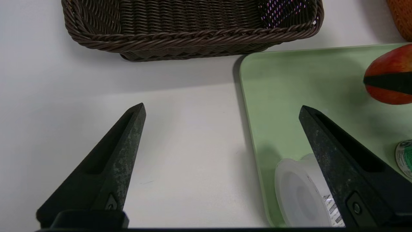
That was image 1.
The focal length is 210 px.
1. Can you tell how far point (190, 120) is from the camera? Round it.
I'd say 30 centimetres.
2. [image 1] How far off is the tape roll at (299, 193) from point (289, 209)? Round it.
They're about 3 centimetres apart.
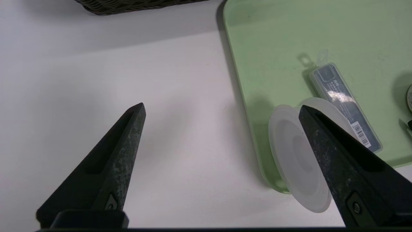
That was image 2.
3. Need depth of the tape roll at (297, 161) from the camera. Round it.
It's about 21 centimetres away.
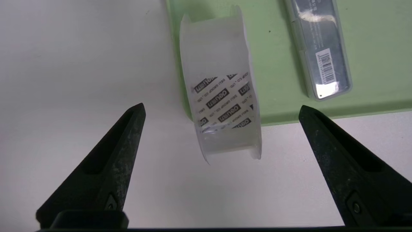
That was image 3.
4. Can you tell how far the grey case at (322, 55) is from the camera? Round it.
Estimated at 18 centimetres.
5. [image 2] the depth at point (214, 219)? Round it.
24 centimetres from the camera.
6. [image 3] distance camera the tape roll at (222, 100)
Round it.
Roughly 11 centimetres.
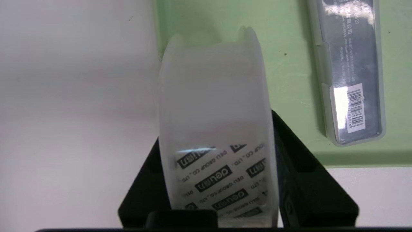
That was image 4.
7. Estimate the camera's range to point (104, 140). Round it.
Estimated at 18 centimetres.
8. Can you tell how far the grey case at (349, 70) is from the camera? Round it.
14 centimetres or so.
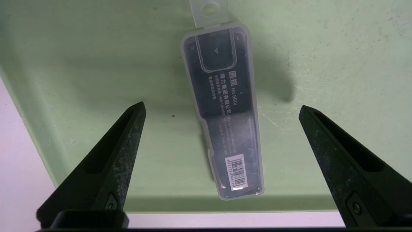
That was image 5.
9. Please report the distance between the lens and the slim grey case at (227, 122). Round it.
13 centimetres or so.
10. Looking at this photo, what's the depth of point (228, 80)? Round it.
Estimated at 11 centimetres.
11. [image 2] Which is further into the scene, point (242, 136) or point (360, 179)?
Looks like point (242, 136).
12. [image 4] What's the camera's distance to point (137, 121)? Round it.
17 centimetres.
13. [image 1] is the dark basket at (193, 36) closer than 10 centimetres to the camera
No
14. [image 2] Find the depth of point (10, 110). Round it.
About 25 centimetres from the camera.
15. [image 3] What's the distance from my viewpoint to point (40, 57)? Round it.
It's roughly 21 centimetres from the lens.
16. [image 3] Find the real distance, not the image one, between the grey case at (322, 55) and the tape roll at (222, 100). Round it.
12 centimetres or so.
